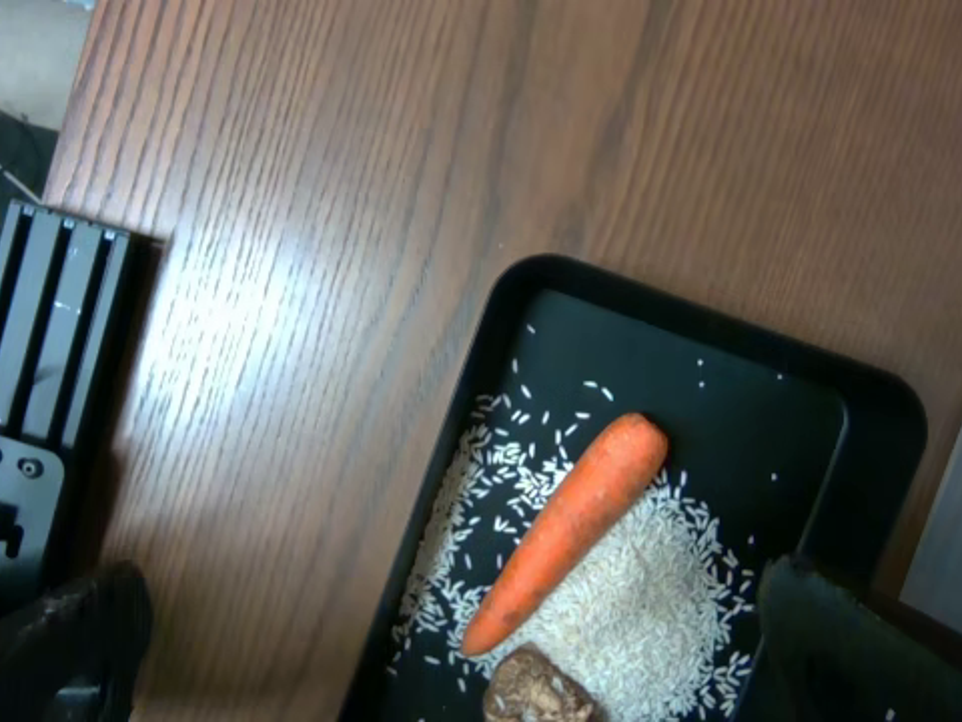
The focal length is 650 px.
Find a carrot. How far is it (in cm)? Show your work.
Pixel: (604, 484)
Edges: (468, 654), (652, 424)
Apparent span = √((652 − 468)² + (654 − 424)²) = 295 px
Physical span ≈ 13.6 cm
Distance from the camera = focal length × physical span / apparent span = 650 × 13.6 / 295 = 30.0 cm
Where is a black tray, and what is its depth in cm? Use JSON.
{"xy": [818, 418], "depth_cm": 29.8}
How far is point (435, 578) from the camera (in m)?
0.309
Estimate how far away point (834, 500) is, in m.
0.294
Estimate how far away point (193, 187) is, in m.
0.305
